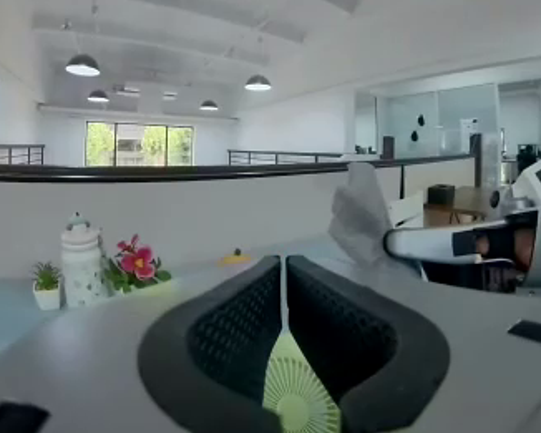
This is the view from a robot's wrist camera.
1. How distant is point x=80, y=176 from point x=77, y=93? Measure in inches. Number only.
241.4
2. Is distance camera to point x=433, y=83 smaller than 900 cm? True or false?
true
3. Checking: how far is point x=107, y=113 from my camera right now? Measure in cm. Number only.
465.2
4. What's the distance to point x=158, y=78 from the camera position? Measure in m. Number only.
5.059
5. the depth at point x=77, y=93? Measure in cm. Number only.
443.1
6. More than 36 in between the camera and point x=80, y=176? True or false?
false
